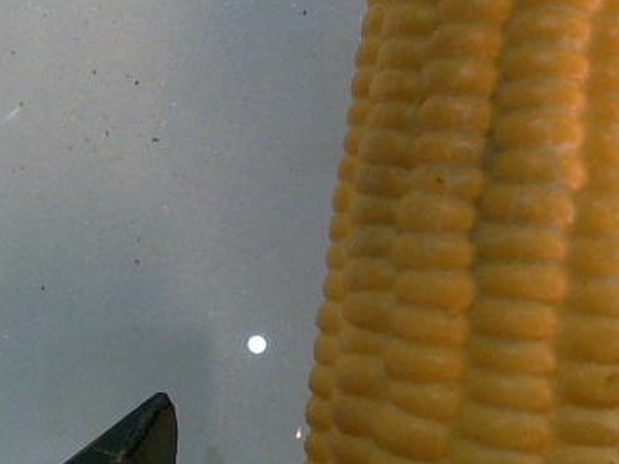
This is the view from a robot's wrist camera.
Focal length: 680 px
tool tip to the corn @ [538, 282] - 0.04 m.
